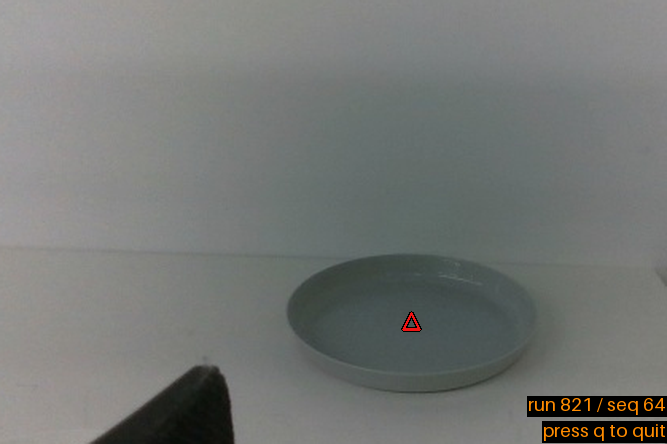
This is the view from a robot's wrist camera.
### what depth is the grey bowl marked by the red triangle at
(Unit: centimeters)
55.5 cm

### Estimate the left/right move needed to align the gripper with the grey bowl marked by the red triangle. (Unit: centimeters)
0.6 cm to the left

